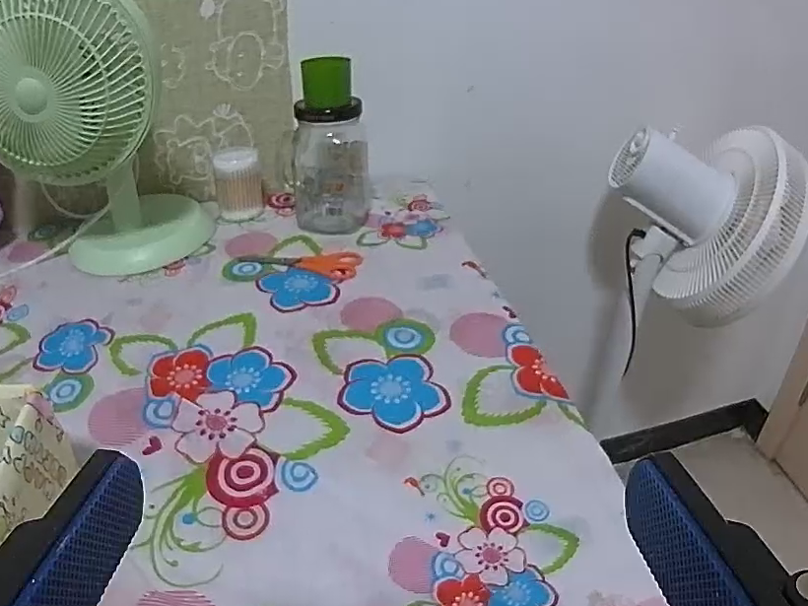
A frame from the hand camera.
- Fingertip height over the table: 199 millimetres.
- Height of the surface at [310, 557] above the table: 0 millimetres.
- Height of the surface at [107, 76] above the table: 215 millimetres.
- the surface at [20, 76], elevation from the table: 229 millimetres.
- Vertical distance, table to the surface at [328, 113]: 135 millimetres.
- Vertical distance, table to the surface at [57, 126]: 177 millimetres.
